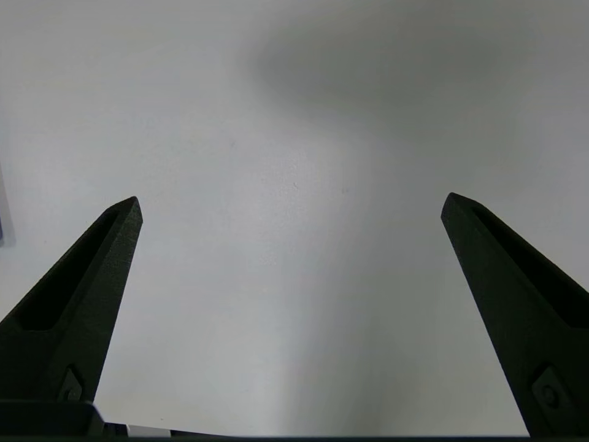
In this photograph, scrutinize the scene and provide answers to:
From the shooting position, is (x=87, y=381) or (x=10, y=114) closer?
(x=87, y=381)

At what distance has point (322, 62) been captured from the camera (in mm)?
218

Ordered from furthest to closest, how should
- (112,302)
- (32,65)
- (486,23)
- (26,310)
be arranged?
(32,65), (486,23), (112,302), (26,310)

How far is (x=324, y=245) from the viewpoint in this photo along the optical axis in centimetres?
25.3

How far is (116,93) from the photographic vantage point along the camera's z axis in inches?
9.09

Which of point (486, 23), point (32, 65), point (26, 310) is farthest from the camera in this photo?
point (32, 65)

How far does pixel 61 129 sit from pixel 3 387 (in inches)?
8.70

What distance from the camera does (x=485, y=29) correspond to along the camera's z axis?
20.9 centimetres

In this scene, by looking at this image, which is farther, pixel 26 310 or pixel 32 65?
pixel 32 65

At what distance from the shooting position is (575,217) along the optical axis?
0.236 meters

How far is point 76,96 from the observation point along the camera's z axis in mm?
233

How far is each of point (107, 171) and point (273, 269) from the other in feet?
0.406

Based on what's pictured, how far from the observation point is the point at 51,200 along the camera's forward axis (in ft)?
0.846

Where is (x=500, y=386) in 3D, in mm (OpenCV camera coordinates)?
(137, 111, 276)

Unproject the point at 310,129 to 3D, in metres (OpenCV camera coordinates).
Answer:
(0.009, -0.052, 0.230)

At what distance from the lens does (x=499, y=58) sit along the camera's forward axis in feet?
0.698

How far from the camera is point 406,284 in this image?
25.7cm

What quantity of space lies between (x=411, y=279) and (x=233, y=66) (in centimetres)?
16.6

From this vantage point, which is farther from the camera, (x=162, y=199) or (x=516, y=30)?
(x=162, y=199)

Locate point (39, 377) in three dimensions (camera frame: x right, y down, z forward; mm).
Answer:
(-43, 27, 64)

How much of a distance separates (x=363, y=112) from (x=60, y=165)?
0.634 ft

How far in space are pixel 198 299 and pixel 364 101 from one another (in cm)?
16.6

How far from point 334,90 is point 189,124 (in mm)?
86
